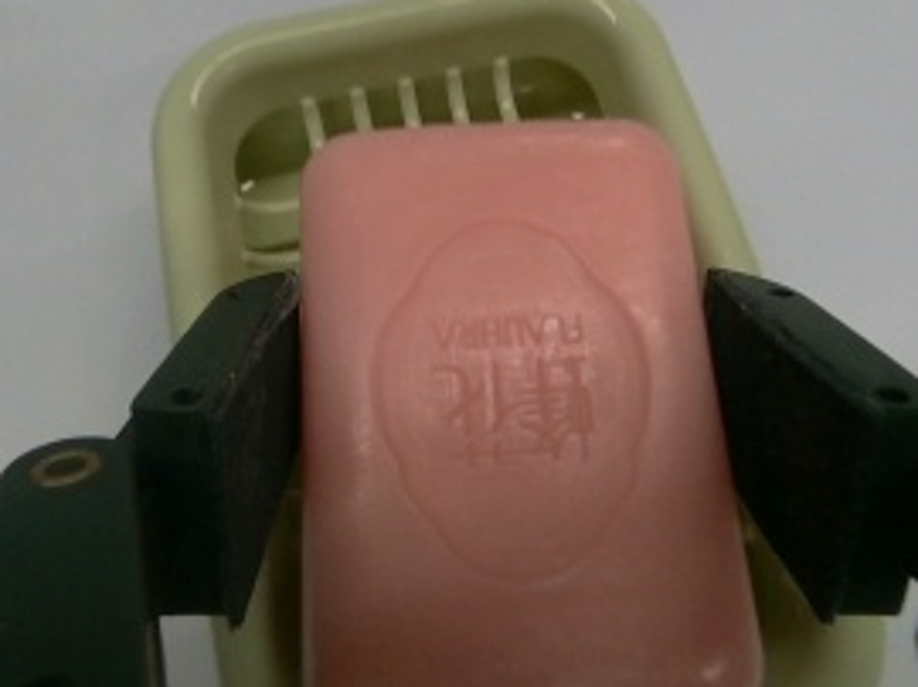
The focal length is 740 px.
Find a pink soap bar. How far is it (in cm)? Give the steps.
Position in the image: (525, 539)
Edge pixels: (307, 406), (715, 406)
Size in the image = 715 - 307 = 408 px
Real size ≈ 4.6 cm
Depth = focal length · real size / size in the image = 740 · 4.6 / 408 = 8.3 cm
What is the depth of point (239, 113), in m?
0.125
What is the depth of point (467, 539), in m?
0.077
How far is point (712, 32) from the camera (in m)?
0.158
